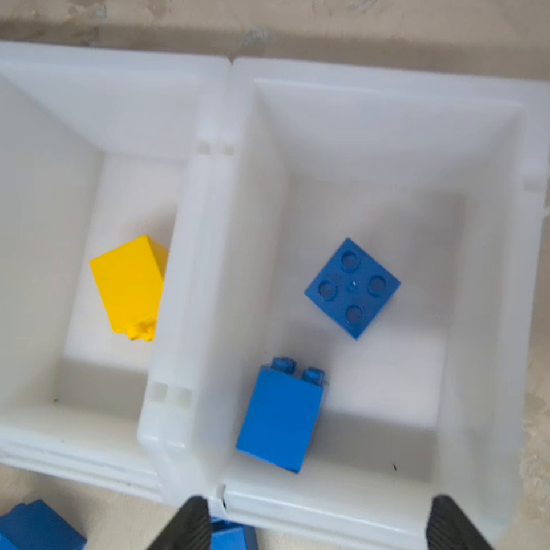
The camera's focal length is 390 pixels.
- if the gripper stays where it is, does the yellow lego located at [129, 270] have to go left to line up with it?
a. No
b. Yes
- a.
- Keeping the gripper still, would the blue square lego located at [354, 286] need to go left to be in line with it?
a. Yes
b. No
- a.
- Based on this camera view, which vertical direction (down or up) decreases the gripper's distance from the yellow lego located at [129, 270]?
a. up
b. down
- a.
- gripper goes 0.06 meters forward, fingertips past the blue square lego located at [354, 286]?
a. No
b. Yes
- a.
